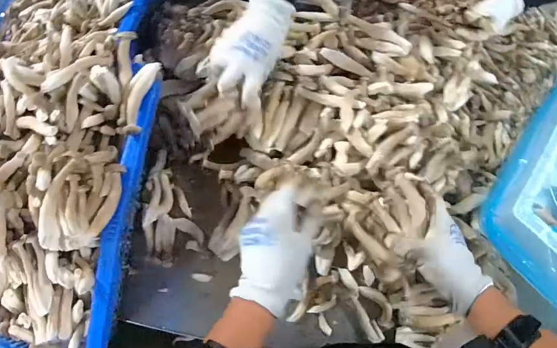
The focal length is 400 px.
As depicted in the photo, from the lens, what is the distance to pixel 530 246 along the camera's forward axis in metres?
0.50

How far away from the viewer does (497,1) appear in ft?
1.80

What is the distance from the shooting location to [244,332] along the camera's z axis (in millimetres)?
396

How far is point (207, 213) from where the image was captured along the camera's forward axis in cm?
69.0

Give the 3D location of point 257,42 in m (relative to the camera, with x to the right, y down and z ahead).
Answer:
(-0.031, -0.180, 0.525)

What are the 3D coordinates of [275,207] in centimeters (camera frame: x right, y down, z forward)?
(-0.3, 3.6, 43.7)

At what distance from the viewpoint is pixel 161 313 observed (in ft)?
2.07

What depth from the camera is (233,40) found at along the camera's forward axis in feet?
1.74

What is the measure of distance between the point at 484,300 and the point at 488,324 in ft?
0.09

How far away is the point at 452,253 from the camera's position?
410 mm

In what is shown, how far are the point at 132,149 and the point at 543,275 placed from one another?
2.108 feet

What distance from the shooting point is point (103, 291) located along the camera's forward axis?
0.45 m

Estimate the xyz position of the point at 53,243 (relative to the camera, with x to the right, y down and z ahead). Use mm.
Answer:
(-297, 86, 455)

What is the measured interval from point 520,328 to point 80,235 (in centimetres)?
53.3

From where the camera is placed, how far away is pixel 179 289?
636 mm
